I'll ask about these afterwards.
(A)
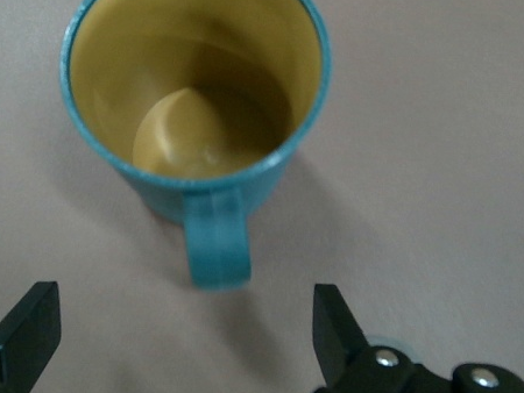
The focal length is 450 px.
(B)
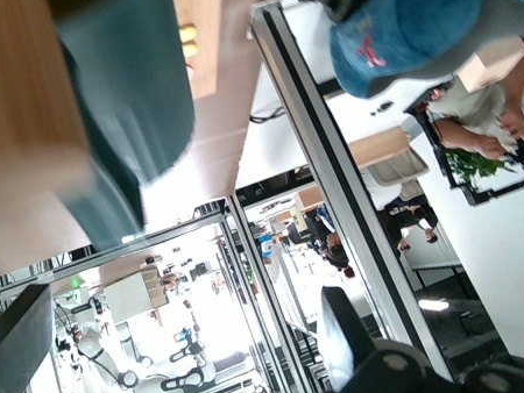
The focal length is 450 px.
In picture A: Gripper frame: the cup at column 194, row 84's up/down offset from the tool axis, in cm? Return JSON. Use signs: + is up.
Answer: {"up_cm": 9}
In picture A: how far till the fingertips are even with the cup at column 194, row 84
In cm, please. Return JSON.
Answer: {"answer_cm": 8}
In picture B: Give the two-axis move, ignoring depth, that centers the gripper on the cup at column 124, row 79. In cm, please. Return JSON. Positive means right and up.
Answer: {"right_cm": -2, "up_cm": 8}
